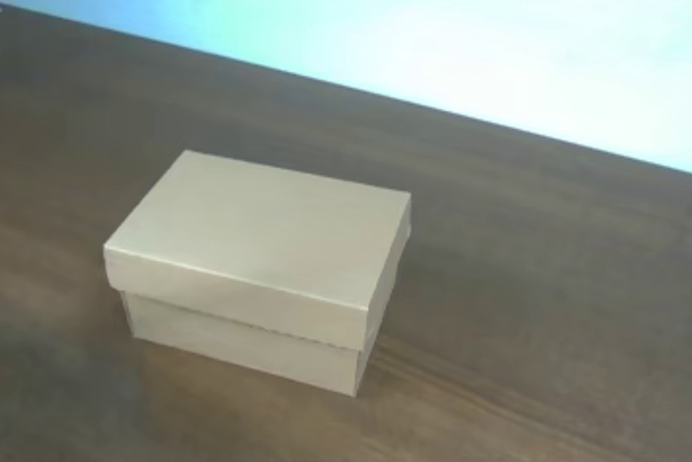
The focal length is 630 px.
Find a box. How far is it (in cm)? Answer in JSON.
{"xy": [254, 248], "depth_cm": 45.3}
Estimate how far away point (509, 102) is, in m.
0.749
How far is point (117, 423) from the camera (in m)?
0.471
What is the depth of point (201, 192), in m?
0.501
